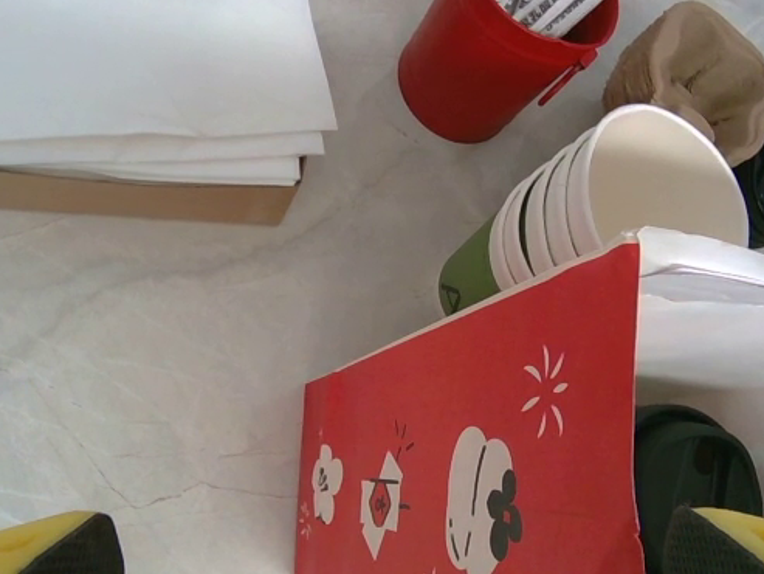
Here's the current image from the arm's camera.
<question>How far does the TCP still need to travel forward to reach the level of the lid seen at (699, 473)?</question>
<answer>150 millimetres</answer>
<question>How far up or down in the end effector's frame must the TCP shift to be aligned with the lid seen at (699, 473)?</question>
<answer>117 millimetres down</answer>
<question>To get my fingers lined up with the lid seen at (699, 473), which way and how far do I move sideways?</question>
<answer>144 millimetres right</answer>
